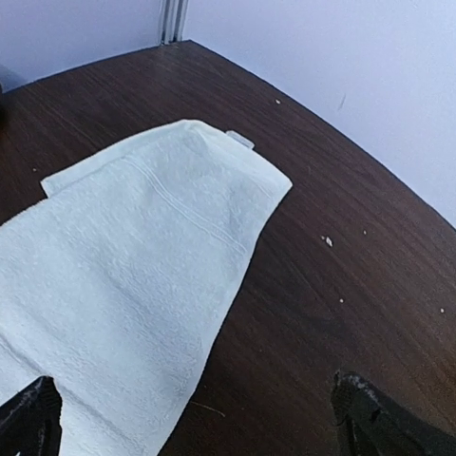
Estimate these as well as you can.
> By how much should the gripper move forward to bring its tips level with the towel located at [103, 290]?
Roughly 9.8 centimetres.
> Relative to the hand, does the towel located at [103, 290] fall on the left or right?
Left.
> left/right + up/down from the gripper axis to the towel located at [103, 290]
Left 5.8 centimetres, down 2.7 centimetres.
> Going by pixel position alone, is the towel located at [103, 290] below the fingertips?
No.
